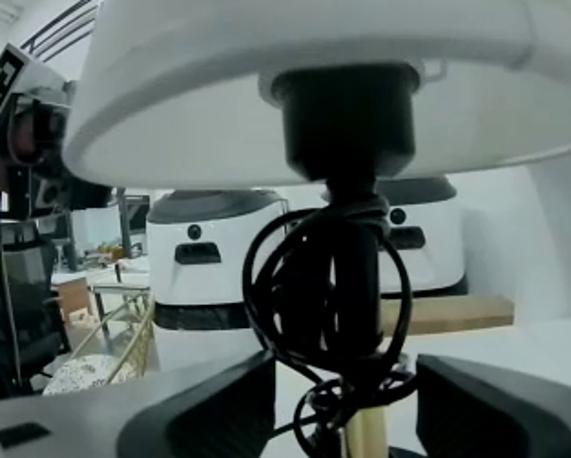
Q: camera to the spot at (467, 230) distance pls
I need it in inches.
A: approximately 35.9 in
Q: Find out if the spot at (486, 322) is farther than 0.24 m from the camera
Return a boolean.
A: true
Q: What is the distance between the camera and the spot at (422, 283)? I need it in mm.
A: approximately 810 mm
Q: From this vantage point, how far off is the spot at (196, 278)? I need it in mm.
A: approximately 947 mm
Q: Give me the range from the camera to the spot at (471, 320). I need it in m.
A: approximately 0.528 m
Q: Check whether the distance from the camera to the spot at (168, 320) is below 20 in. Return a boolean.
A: false
